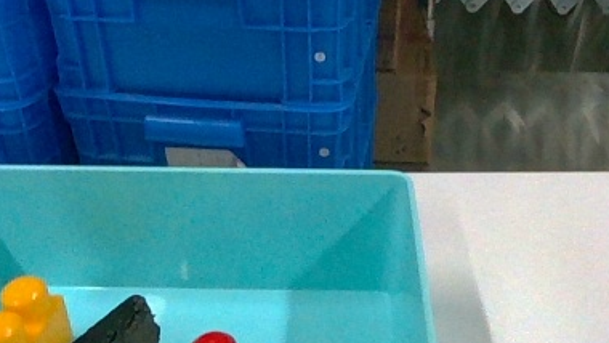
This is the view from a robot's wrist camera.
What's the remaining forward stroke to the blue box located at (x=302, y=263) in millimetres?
285mm

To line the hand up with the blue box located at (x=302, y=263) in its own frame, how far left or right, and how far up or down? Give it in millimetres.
left: 55mm, down: 233mm

